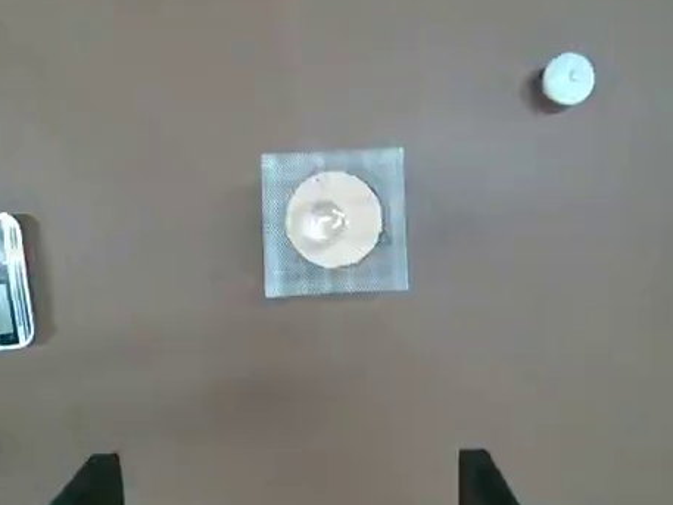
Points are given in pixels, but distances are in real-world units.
The distance of the spot at pixel <600, 279> from the spot at pixel <439, 358> is about 7.6 inches.
Looking through the camera, the spot at pixel <239, 454> is about 25.1 inches away.
The spot at pixel <439, 358> has a depth from the camera of 24.7 inches.
distance from the spot at pixel <390, 393> to the spot at pixel <657, 159> is roughly 15.1 inches
Seen from the camera, the spot at pixel <600, 279> lies at a depth of 24.4 inches.
Between the spot at pixel <360, 220> and the spot at pixel <657, 159>, the lens is nearest to the spot at pixel <360, 220>.
The spot at pixel <233, 346> lies at roughly 24.9 inches from the camera.
The spot at pixel <390, 393> is at a depth of 24.8 inches.
